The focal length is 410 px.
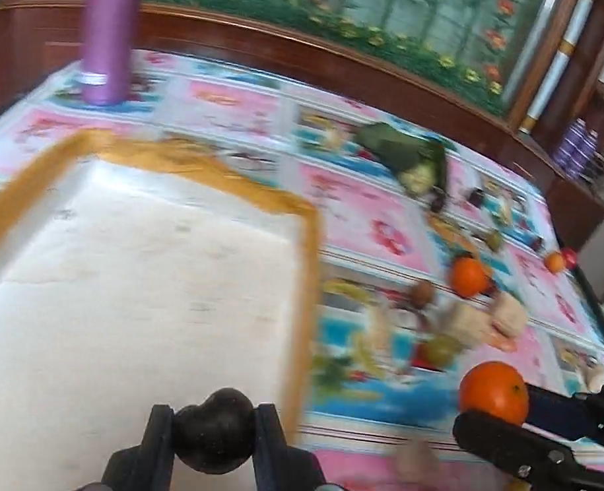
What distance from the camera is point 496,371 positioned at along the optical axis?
166 mm

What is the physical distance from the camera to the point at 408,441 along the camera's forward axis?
223 millimetres

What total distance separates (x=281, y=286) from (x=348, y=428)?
10.5cm

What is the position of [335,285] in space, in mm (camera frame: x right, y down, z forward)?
(25, 29, 300)

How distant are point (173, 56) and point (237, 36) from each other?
2.322 feet

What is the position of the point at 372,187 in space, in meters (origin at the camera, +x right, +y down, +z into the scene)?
(0.080, -0.065, 0.446)

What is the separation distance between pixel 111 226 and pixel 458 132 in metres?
1.395

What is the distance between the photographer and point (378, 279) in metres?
0.325

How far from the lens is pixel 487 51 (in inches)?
50.22

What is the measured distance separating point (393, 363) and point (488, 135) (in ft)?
4.552

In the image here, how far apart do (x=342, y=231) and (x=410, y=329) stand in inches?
4.20

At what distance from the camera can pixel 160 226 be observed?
0.899ft

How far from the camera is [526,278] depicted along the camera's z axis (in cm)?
45.2

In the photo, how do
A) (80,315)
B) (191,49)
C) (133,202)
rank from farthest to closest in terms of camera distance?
(191,49) → (133,202) → (80,315)

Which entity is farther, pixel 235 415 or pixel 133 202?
pixel 133 202

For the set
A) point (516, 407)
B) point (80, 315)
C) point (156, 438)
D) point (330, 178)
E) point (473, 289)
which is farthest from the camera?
point (330, 178)

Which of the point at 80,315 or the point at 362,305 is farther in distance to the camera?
the point at 362,305

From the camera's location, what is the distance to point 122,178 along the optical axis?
28.3 cm

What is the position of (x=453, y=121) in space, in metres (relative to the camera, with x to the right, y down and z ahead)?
(0.558, -0.454, 1.354)

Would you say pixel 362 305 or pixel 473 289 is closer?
pixel 362 305

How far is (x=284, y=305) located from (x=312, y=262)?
35 millimetres

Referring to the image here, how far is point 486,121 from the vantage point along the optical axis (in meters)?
1.343

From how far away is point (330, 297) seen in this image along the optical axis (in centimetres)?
28.8
